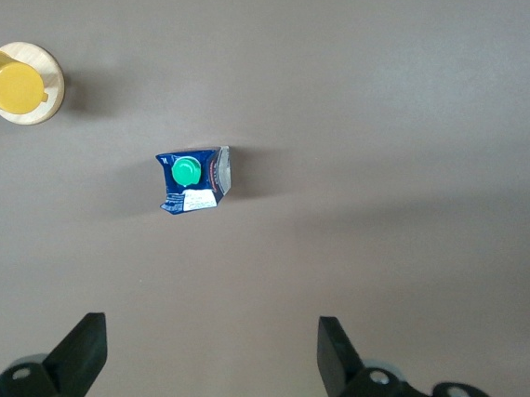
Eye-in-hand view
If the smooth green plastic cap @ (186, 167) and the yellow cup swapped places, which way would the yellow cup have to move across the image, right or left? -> right
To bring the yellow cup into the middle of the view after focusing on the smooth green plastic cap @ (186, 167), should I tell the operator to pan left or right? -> left
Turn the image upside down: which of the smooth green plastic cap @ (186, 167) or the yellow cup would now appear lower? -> the yellow cup
